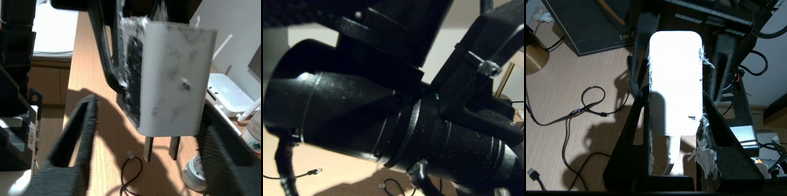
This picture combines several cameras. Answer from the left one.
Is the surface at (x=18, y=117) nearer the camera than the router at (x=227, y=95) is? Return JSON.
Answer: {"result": true}
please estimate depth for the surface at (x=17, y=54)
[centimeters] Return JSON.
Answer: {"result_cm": 51.2}
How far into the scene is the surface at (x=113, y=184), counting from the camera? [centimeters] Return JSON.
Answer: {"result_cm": 41.0}
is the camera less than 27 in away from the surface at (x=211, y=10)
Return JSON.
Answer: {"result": false}
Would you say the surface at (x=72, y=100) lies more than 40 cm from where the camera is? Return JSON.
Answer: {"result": true}
